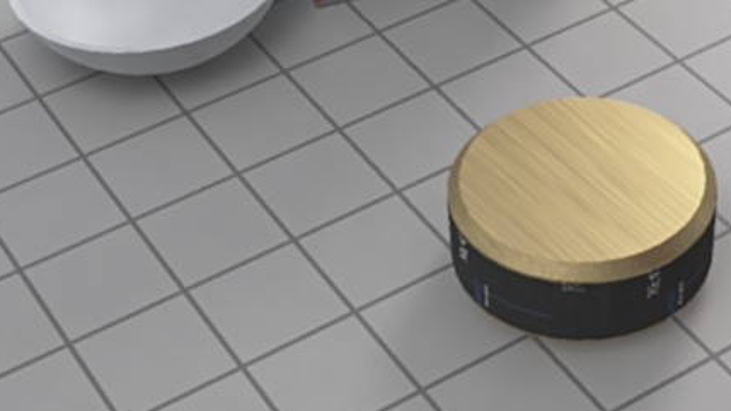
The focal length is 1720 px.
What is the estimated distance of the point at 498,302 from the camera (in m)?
0.530

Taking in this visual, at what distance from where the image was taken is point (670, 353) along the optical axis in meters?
0.525

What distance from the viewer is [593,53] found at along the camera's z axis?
63.6 cm

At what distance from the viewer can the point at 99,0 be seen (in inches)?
26.67

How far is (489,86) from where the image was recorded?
62.8 centimetres

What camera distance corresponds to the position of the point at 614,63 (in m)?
0.631

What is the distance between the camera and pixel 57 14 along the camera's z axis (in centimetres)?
66.2

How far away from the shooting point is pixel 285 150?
611mm

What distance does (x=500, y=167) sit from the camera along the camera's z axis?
1.779 ft
